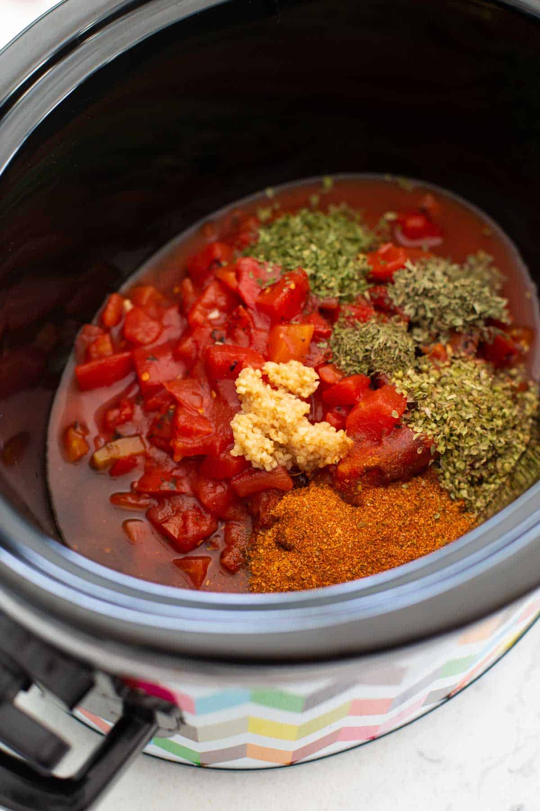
Q1. Estimate how far from the lens the minced garlic is. I need it in inches. Number only.
A1. 19.7

Q2. What's the distance from my viewpoint to the point at x=94, y=425? I need it in inches. Number only.
A2. 22.2

Q3. When you look at this picture and think about how far things are from the camera, which would you say is nearer, the point at x=84, y=637 or the point at x=181, y=487?
A3. point at x=84, y=637

Q4. If you measured straight from the point at x=84, y=637 to the minced garlic at x=282, y=421 with a ruler, what would you get? I need it in inches. Number only.
A4. 5.8

Q5. what's the real distance the point at x=94, y=425 to the point at x=181, y=487
I need it in inches. Number only.
A5. 2.4

